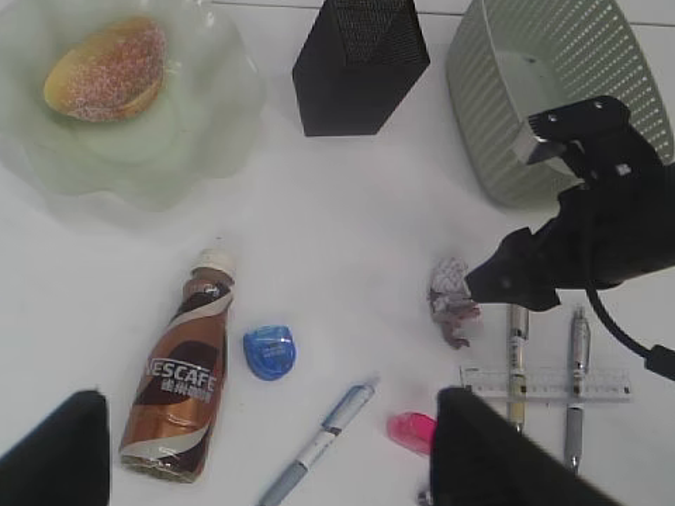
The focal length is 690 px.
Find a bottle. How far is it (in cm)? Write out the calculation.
Location: (172, 416)
Opposite edges: (151, 353), (225, 373)
Span in pixels = sqrt((225 - 151)^2 + (373 - 353)^2) = 77 px
Real span: about 5.3 cm
Depth = focal length * real span / span in pixels = 690 * 5.3 / 77 = 47.5 cm
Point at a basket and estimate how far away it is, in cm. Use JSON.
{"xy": [535, 48], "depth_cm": 71.4}
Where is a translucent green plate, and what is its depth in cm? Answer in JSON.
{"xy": [197, 131], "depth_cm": 58.9}
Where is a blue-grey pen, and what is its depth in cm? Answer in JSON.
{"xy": [357, 395], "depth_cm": 53.5}
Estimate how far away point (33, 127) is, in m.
0.532
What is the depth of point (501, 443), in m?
0.097
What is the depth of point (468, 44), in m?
0.624
